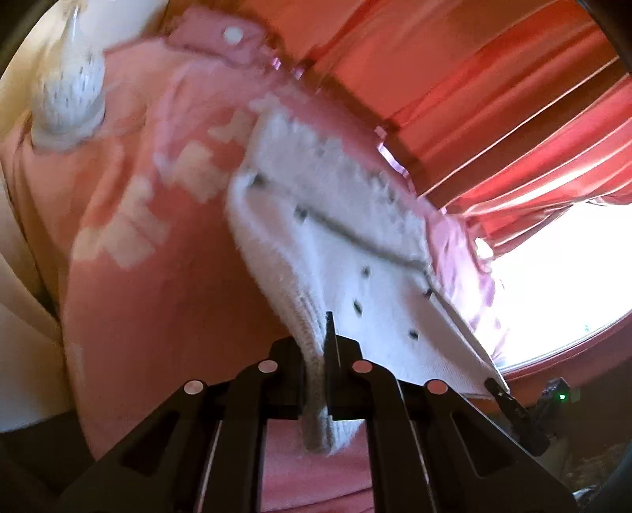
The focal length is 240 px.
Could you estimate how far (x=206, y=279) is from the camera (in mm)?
241

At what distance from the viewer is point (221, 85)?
0.38 metres

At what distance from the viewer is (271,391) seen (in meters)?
0.07

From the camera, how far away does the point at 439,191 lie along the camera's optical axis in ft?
2.40

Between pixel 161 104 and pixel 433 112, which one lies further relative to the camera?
pixel 433 112

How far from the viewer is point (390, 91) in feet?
1.80

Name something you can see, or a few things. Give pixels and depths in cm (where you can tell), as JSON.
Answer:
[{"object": "small white knitted garment", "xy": [339, 237]}, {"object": "bright window", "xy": [560, 276]}, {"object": "pink patterned blanket", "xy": [150, 300], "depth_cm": 19.5}]

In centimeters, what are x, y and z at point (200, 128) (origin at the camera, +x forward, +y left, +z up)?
(31.8, 18.6, 21.5)

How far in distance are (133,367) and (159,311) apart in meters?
0.06

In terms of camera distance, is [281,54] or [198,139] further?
[281,54]

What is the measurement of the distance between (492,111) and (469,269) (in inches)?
27.11

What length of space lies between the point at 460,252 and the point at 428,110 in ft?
1.99

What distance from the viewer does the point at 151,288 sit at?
0.20 meters

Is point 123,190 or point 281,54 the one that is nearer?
point 123,190

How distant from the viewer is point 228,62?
1.316 ft

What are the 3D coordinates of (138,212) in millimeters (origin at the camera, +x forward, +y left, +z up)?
(214, 197, 53)

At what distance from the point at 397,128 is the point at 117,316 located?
821mm

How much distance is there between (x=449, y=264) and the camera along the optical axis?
76.9 cm
